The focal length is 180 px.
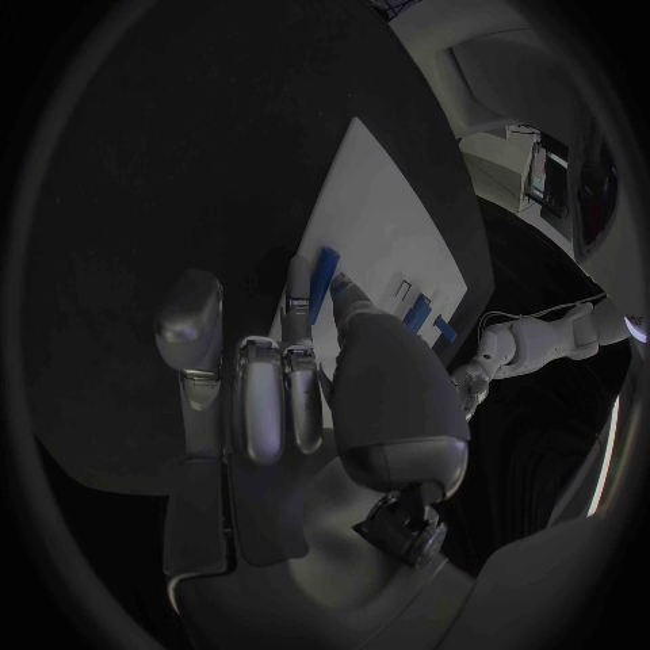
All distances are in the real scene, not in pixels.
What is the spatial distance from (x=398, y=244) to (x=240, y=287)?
150 millimetres

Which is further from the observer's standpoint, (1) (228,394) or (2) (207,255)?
(1) (228,394)

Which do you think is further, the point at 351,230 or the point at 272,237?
the point at 351,230

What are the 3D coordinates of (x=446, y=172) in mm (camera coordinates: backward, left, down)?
(-149, -141, -136)

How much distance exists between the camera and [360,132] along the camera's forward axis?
0.099 metres

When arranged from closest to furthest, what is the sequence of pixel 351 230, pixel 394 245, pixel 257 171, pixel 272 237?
pixel 257 171 < pixel 272 237 < pixel 351 230 < pixel 394 245

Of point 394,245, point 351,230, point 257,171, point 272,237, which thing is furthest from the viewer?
point 394,245

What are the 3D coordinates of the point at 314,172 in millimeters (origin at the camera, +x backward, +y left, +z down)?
(-104, 4, -79)

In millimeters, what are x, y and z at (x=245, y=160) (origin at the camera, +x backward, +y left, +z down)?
(-84, 43, -76)

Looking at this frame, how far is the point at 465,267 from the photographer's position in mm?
272

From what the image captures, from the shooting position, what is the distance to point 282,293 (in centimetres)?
13.8

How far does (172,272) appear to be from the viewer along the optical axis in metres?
0.095

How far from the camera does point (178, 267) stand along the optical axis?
0.095m

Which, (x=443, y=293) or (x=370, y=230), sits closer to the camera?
(x=370, y=230)

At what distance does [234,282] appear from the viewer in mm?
118

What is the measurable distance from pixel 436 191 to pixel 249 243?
0.195 metres

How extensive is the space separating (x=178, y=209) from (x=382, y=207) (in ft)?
0.494

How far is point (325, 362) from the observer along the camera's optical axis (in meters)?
0.205

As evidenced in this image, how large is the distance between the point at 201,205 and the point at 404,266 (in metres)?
0.193

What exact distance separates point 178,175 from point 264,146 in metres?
0.052

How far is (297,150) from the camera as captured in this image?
0.093m

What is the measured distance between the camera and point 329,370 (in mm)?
204

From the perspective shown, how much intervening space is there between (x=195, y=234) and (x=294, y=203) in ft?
0.214
